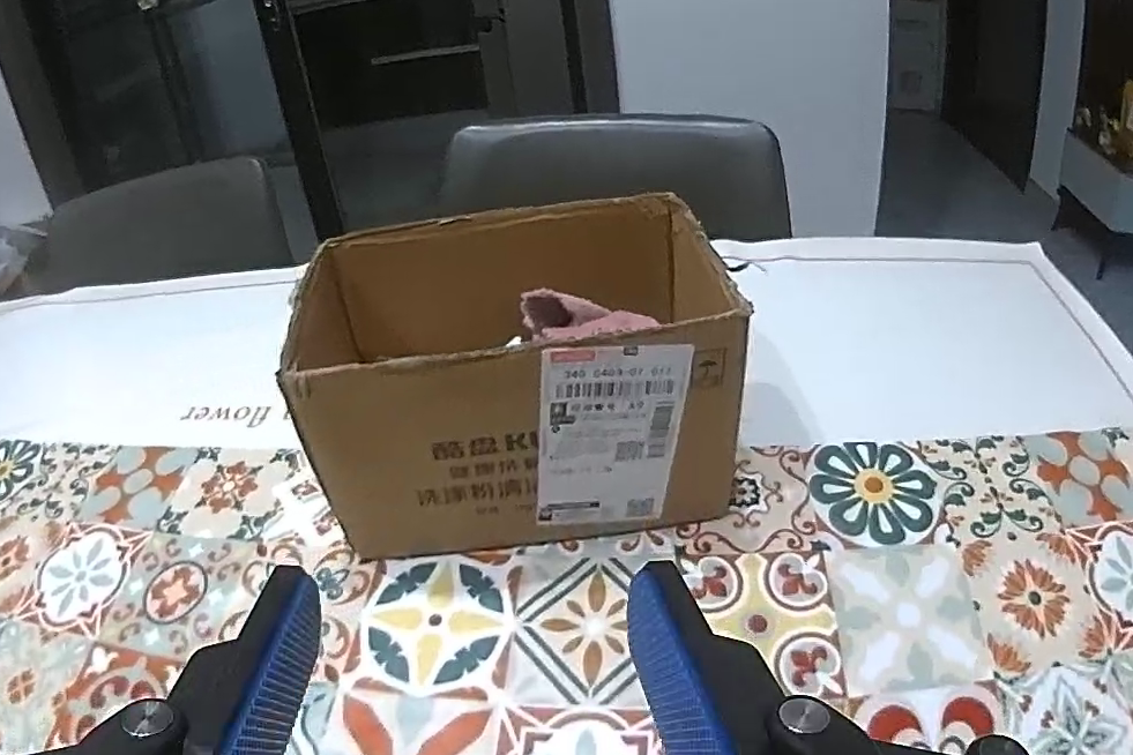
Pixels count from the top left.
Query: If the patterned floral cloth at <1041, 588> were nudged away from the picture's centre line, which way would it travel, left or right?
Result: right
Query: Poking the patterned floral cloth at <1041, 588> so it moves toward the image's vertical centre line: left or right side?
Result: right
